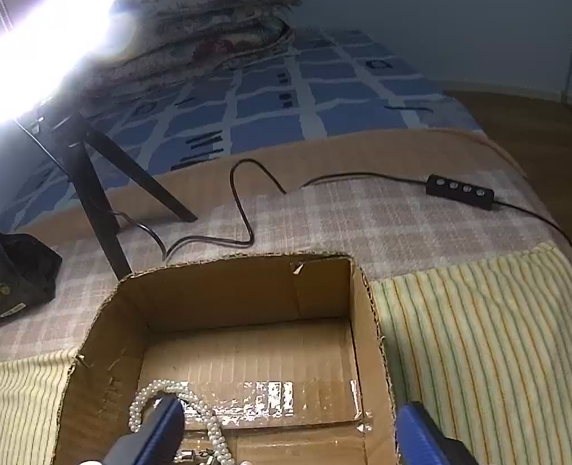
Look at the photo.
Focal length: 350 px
The surface at (430, 355) has a depth from the camera of 20 centimetres.
The distance from the camera to the surface at (156, 430) is 8 centimetres.
Comparing how far the surface at (422, 286) and the surface at (336, 47) are from the camera, the nearer is the surface at (422, 286).
The distance of the surface at (293, 52) from the surface at (156, 430) is about 107 centimetres.
Checking the surface at (293, 52) against the surface at (213, 423), the farther from the camera turns out to be the surface at (293, 52).
The distance between the lens and the surface at (217, 368) is 22 centimetres.
